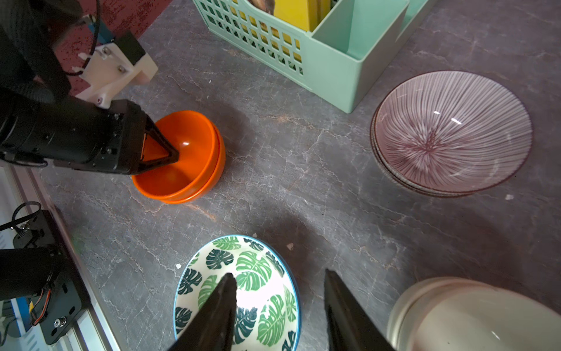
Tell me whether point (372, 76) is closer to the camera than point (91, 135). Answer: No.
From the camera's point of view, is point (49, 112) or point (218, 189) farther away? Answer: Point (218, 189), by depth.
Can you tell me which is farther away, point (279, 128) or point (428, 264)? Answer: I'd go with point (279, 128).
depth of point (260, 265)
Give it in cm. Answer: Maybe 22.3 cm.
